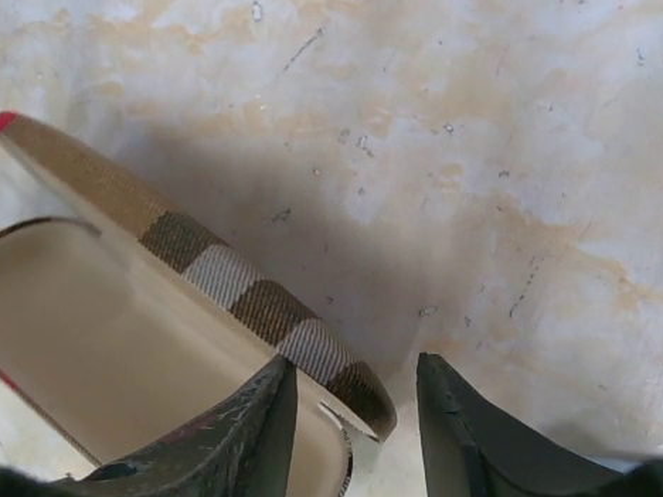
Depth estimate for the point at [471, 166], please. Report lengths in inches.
About 6.7 inches from the camera.
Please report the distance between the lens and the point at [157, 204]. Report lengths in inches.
I'd say 6.2 inches.
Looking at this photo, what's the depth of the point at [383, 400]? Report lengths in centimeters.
About 15.1 centimeters.
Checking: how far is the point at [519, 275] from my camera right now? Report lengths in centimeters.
Roughly 16.6 centimeters.
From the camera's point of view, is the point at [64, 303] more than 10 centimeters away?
yes
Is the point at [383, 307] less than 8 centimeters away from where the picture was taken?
no
